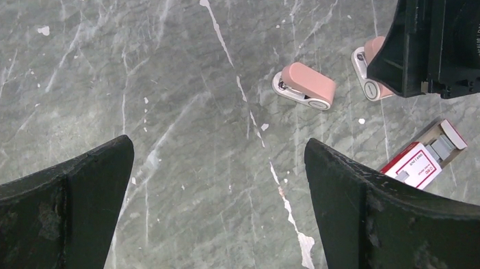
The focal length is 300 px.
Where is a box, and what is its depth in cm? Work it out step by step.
Location: (416, 166)
Opposite edges: (411, 142), (439, 173)
Apparent size = sqrt((439 - 411)^2 + (173 - 142)^2) = 42 px
Actual size ≈ 4.3 cm
Depth = focal length * actual size / apparent size = 300 * 4.3 / 42 = 30.7 cm
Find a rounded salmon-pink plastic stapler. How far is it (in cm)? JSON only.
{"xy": [301, 85], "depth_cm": 29.0}
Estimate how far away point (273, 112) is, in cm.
32.3
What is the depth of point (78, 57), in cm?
31.4
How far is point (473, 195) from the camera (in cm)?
32.6
